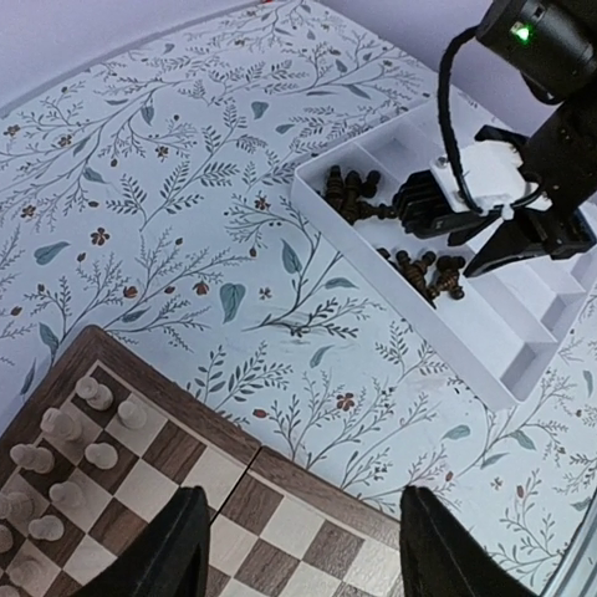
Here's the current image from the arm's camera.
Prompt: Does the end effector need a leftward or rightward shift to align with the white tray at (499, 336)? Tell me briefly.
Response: Right, no doubt.

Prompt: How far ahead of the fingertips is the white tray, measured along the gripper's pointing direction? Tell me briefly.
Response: The white tray: 23.4cm.

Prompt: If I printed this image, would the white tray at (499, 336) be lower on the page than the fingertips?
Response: No.

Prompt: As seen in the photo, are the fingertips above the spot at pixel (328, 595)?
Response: Yes.

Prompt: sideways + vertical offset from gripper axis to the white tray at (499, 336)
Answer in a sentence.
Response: It's 17.1cm to the right and 9.7cm down.

